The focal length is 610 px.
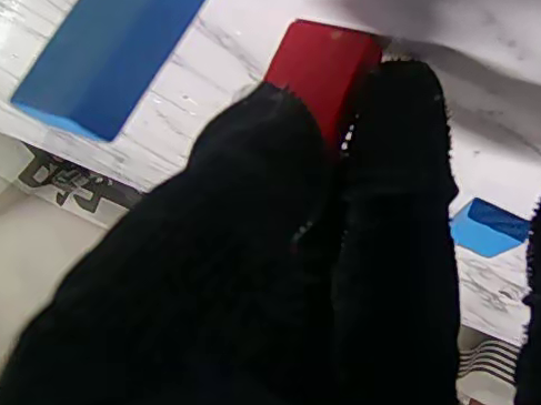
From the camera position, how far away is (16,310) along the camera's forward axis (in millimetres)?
906

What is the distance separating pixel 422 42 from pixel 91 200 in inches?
32.70

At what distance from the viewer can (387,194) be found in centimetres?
10.1

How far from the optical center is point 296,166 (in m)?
0.087

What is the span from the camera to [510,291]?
28.9cm

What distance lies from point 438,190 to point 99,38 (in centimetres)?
5.8

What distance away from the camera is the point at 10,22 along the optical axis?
0.266 metres

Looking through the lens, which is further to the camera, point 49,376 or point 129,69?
point 129,69

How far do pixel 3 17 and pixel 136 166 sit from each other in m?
0.292

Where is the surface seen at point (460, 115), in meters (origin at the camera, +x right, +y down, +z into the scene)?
(0.042, -0.019, 0.128)

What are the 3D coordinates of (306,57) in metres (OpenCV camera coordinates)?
(0.008, -0.029, 0.122)

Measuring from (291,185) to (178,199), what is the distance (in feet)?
0.051

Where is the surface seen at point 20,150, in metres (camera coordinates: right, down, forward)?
(-0.362, -0.080, 1.002)

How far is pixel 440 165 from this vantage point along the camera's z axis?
102 mm

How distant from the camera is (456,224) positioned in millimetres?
196

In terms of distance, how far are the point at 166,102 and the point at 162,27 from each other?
0.176m

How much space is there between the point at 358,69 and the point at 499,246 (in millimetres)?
102

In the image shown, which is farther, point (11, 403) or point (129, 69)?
point (129, 69)

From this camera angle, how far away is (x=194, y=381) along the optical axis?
0.194 feet

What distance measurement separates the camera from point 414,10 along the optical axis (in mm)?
98
